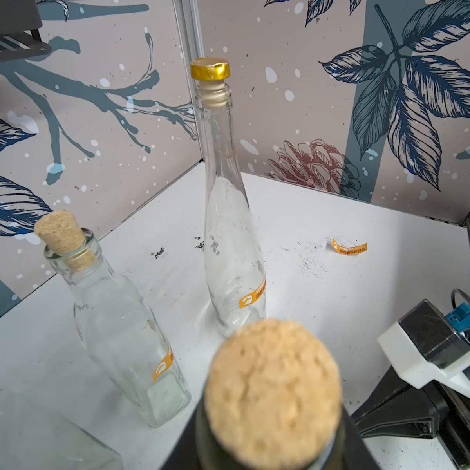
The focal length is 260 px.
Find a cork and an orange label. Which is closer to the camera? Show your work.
Cork: pixel (59, 230), depth: about 16.2 cm
Orange label: pixel (252, 297), depth: about 32.2 cm
Compare the depths: 16.2 < 32.2
Closer: cork
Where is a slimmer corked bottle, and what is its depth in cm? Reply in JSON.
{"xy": [124, 341], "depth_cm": 21.4}
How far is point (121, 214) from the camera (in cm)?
63.7
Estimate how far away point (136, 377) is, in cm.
23.8
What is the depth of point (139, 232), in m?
0.580
